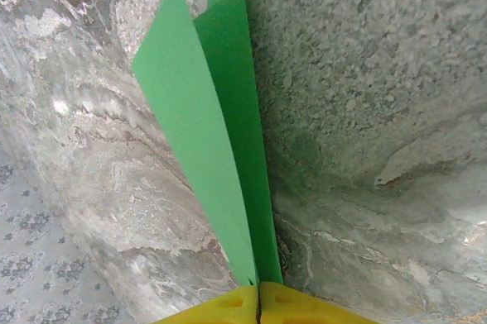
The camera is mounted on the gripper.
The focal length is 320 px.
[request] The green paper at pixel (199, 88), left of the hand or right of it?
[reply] left
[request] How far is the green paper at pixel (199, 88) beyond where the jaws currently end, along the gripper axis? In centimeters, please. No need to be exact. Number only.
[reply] 4
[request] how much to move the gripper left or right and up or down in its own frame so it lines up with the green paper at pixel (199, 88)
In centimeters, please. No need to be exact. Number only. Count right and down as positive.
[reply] (-2, -5)
